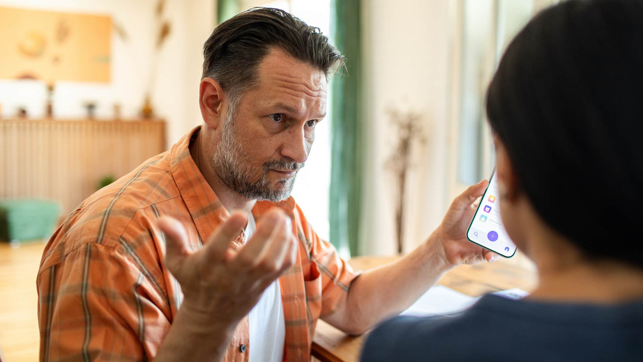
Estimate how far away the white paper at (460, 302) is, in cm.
137.4
